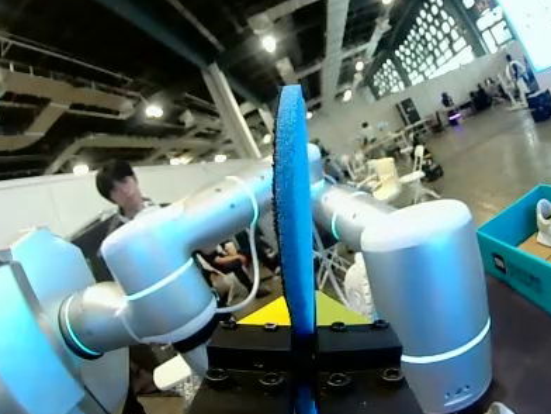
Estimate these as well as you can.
Q1. How far is the surface at <56, 178> from where the picture was taken in m?
A1. 2.79 meters.

Q2. How far away does the surface at <165, 89> sit from the point where this was shot in m?
A2. Somewhere near 6.26 meters.

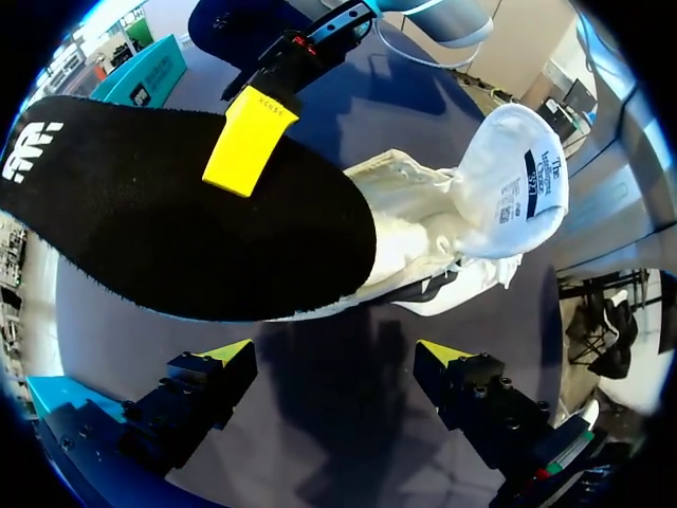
Q3. How far is the surface at <350, 343> from where the picture was taken in m?
A3. 0.19 meters.

Q4. How far away does the surface at <328, 388> sit from the point where this was shot in m?
A4. Somewhere near 0.18 meters.

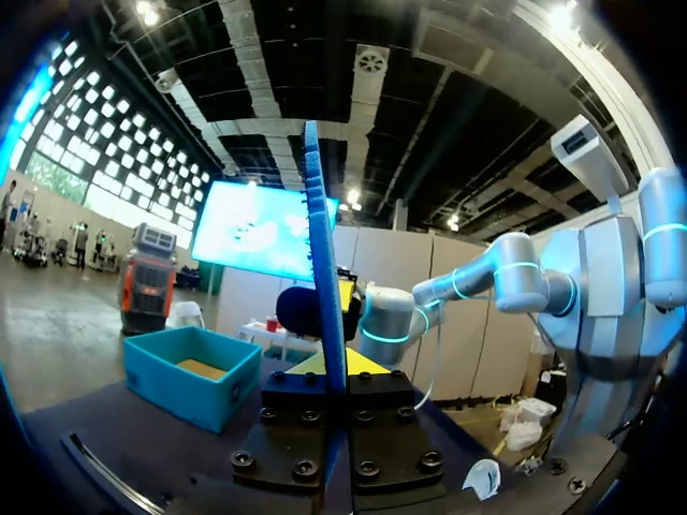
Q5. How far is the surface at <191, 100> from where the picture was taken in m?
A5. 3.86 meters.

Q6. How far away does the surface at <488, 211> sit from the point where this was shot in m?
A6. Somewhere near 6.27 meters.

